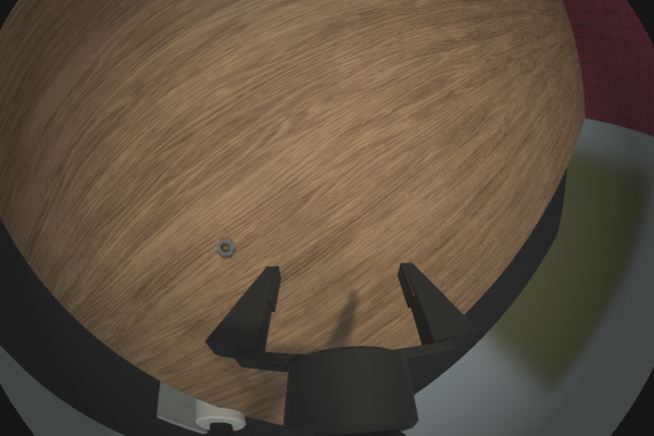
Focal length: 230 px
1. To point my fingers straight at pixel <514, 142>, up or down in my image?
Camera frame says up.
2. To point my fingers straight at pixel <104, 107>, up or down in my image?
Camera frame says up.
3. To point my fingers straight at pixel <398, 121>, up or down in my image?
Camera frame says up.
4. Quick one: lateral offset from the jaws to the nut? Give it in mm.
91 mm left or so.
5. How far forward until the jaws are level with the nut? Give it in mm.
Around 13 mm forward.
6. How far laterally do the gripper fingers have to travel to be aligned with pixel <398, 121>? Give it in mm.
Should be 54 mm right.
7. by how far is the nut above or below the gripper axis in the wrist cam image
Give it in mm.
Go 6 mm up.
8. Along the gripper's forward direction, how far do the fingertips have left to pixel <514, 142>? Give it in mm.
Pixel <514, 142>: 161 mm.
